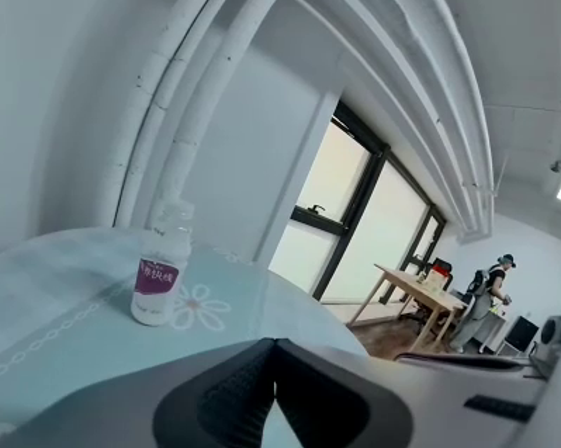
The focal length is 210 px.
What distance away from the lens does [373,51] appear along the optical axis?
1050 millimetres

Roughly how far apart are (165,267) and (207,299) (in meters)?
0.179

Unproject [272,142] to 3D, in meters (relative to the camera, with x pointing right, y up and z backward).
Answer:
(-0.037, 0.386, -0.973)

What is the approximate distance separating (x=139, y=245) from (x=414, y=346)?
1.996 m

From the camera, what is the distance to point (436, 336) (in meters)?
2.666

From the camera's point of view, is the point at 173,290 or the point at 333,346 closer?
the point at 173,290

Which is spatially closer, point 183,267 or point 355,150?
point 183,267

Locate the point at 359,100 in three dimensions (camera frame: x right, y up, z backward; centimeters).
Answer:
(54.0, 84.7, -131.4)

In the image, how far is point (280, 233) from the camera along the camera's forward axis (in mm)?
1171

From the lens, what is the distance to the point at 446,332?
2.998m

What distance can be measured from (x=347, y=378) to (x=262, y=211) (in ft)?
3.376

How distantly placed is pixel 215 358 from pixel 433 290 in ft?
7.157

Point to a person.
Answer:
[494,285]

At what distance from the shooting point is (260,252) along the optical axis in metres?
1.145

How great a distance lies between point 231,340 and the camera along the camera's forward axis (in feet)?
1.054

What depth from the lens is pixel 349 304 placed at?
2.427m

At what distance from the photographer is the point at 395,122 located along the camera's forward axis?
54.81 inches

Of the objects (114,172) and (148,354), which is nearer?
(148,354)
